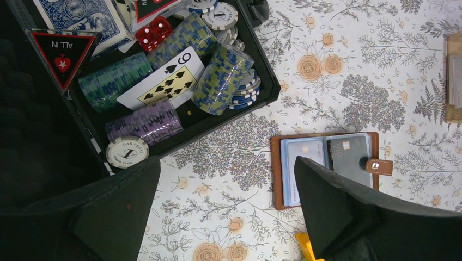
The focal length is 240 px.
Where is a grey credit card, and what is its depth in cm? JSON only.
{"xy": [348, 154], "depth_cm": 33.4}
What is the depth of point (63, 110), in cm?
22.2
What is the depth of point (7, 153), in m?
0.171
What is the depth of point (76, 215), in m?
0.068
